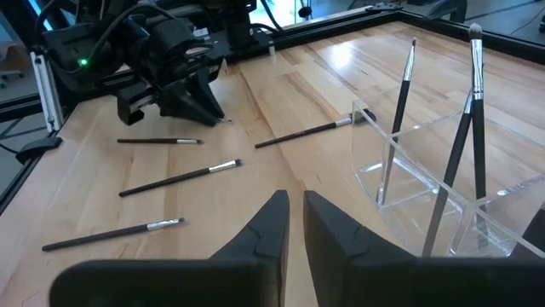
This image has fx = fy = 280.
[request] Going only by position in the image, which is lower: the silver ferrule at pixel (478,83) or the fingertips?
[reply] The fingertips.
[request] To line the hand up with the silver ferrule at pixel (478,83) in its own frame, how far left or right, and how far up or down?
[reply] Right: 127 mm; up: 36 mm.
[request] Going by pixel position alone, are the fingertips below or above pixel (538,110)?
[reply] Below.
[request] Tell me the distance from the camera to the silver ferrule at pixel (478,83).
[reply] About 181 mm.
